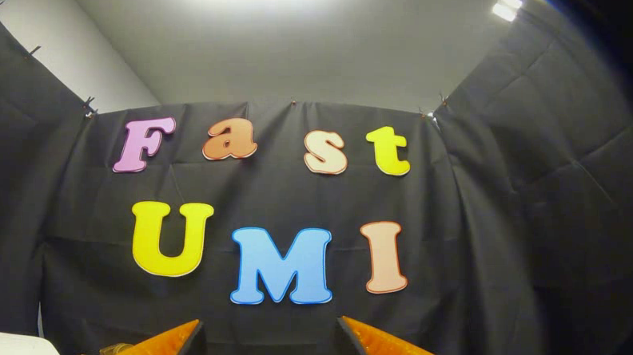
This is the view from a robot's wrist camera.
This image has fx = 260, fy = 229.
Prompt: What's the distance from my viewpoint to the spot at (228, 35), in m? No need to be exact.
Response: 1.70 m.

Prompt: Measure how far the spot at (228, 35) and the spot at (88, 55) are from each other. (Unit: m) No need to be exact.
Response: 1.21 m.

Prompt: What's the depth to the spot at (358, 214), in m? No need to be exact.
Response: 0.93 m.

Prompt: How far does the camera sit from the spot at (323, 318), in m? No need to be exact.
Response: 0.72 m.

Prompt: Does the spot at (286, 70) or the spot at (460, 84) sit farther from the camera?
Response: The spot at (286, 70).

